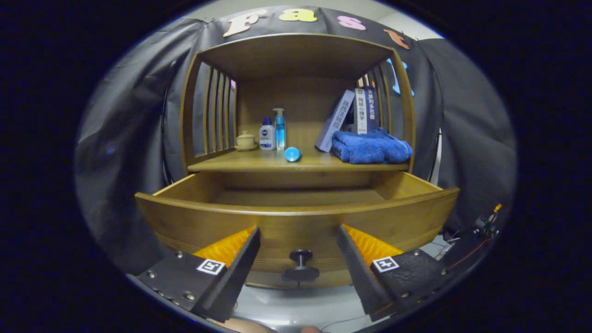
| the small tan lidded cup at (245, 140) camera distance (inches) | 20.6 |
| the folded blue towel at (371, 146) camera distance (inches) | 11.0 |
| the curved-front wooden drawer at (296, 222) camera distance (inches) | 5.6 |
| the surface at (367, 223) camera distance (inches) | 5.7 |
